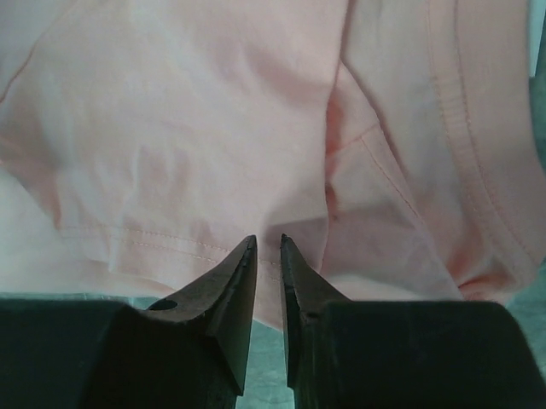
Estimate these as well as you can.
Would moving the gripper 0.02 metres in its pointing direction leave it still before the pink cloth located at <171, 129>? yes
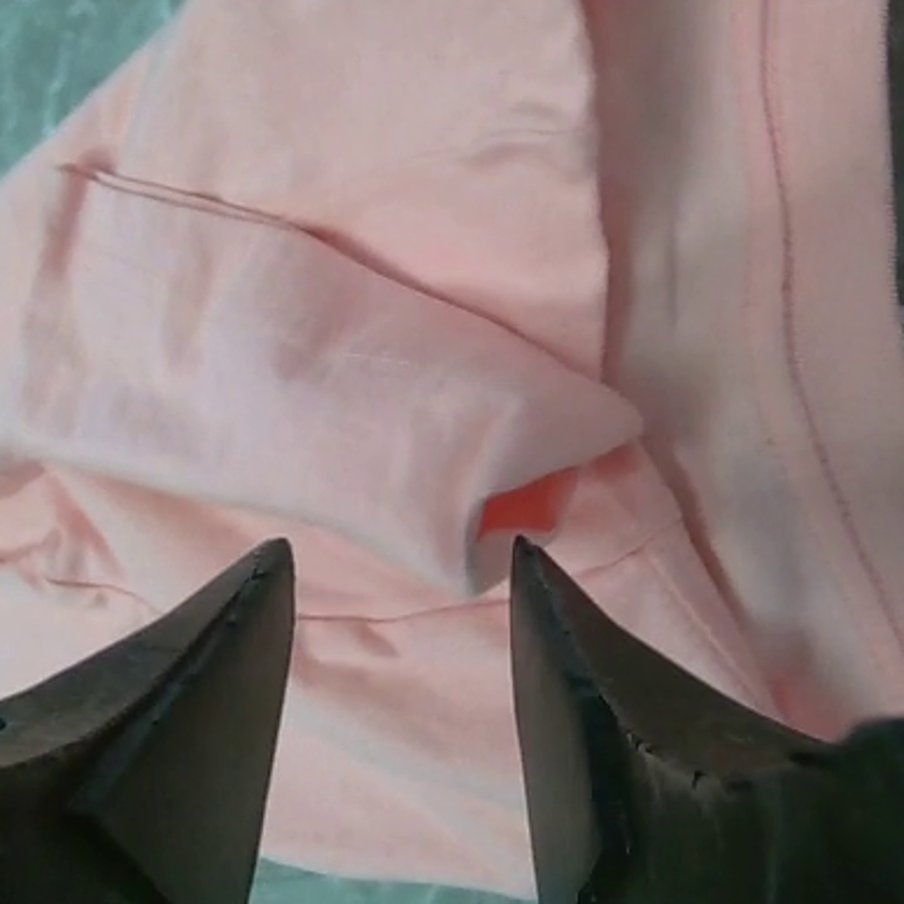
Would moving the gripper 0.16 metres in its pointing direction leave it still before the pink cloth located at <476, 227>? no
